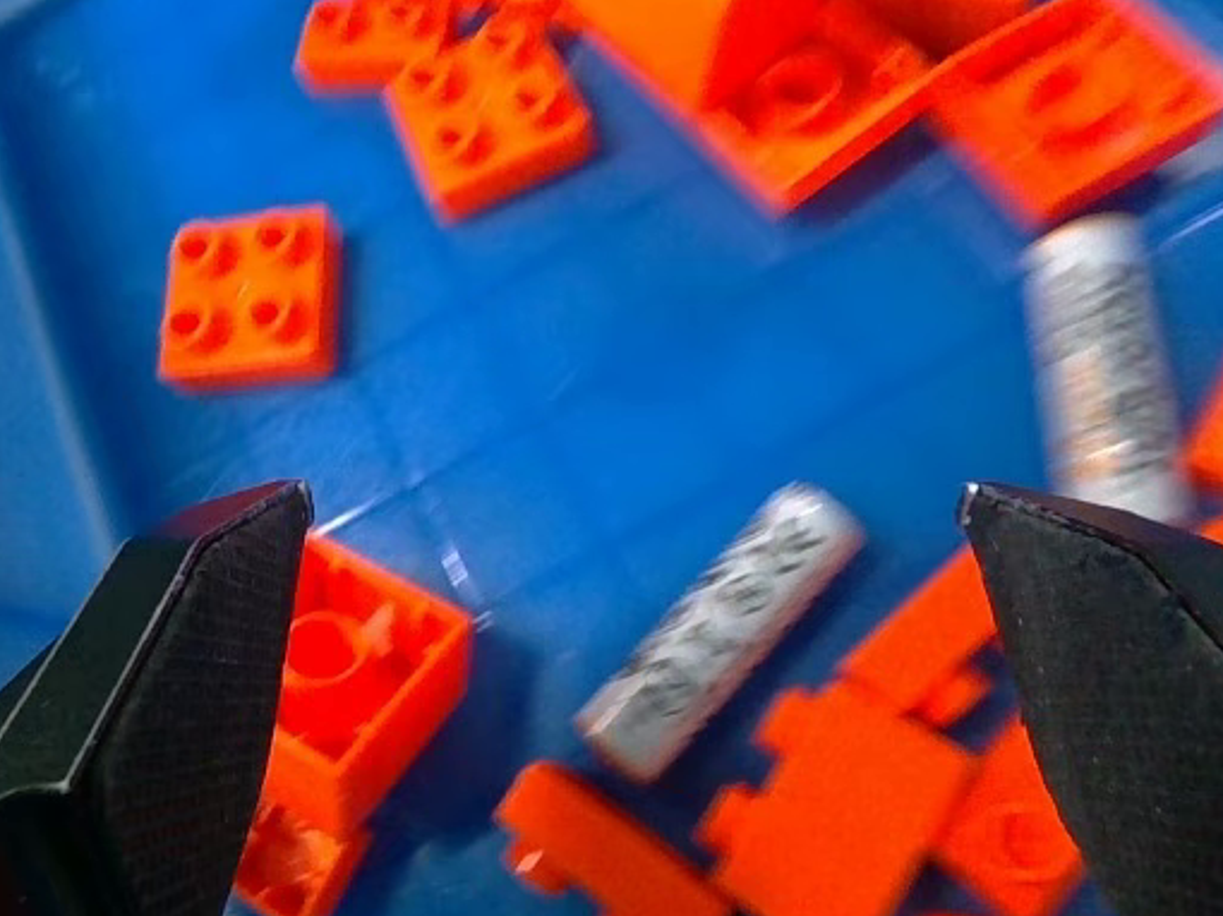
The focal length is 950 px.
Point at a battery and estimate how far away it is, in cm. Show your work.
Location: (797, 545)
Opposite edges: (604, 760), (834, 502)
Span in the image = sqrt((834 - 604)^2 + (760 - 502)^2) = 346 px
Actual span: about 5.0 cm
Depth = focal length * actual span / span in the image = 950 * 5.0 / 346 = 13.7 cm
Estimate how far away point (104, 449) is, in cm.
17.6
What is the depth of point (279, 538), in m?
0.095
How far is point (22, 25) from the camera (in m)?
0.223
